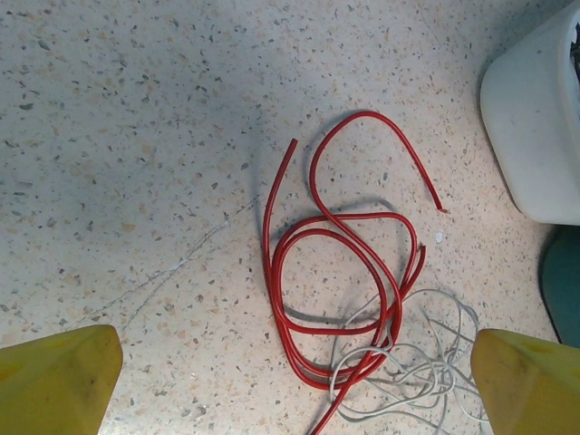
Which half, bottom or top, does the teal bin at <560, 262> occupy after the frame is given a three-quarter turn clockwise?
top
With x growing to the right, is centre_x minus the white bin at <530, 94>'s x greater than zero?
no
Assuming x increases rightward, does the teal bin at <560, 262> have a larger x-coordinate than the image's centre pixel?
yes
